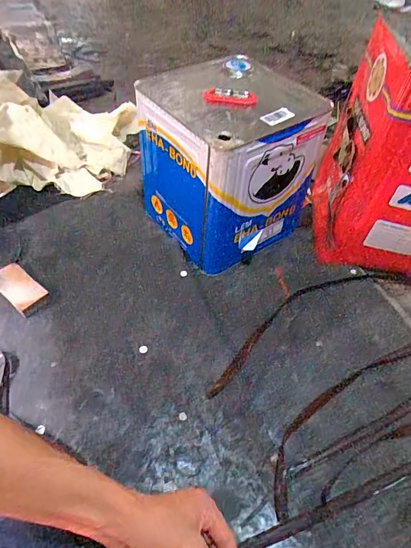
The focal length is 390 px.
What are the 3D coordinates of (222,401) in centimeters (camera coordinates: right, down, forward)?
(2.4, 18.5, 56.2)

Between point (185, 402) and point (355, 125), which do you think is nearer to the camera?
point (185, 402)

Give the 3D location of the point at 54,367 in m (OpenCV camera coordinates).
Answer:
(-0.228, 0.142, 0.585)

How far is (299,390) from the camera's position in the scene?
22.90 inches

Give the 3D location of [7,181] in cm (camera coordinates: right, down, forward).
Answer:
(-43.1, -20.3, 84.4)

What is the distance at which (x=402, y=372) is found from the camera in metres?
0.596

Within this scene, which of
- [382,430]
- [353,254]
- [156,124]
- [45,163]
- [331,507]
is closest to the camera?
[331,507]

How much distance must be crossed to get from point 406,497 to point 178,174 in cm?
55.9

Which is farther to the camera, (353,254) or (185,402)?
(353,254)

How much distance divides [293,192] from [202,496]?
1.641 ft

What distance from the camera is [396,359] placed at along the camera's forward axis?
0.609 m

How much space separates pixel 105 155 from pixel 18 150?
181 millimetres

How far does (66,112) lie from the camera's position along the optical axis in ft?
3.116

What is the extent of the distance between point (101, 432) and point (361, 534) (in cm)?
34.9

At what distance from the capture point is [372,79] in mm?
617

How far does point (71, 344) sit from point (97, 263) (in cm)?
16.5

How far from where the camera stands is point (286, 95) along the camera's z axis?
0.580m

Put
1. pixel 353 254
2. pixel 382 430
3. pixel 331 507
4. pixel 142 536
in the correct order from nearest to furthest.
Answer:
pixel 142 536, pixel 331 507, pixel 382 430, pixel 353 254

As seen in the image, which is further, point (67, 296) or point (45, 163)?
point (45, 163)

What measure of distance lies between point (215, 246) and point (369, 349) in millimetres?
302

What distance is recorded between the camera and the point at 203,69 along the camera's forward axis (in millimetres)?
696

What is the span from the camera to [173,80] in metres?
0.641

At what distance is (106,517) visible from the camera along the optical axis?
34.2 centimetres
